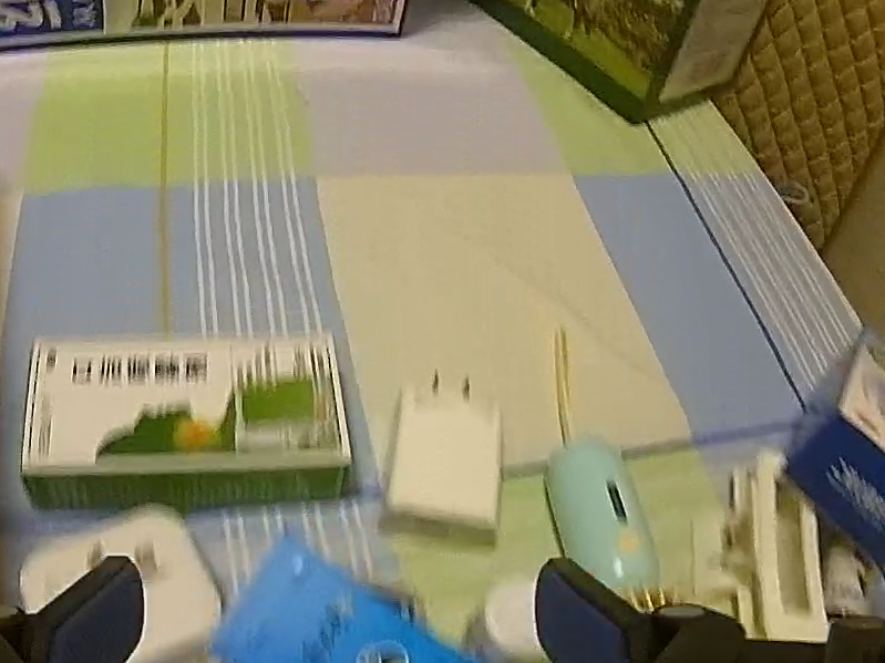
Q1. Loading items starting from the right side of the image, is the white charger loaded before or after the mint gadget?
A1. After

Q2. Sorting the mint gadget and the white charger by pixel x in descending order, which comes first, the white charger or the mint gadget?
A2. The mint gadget

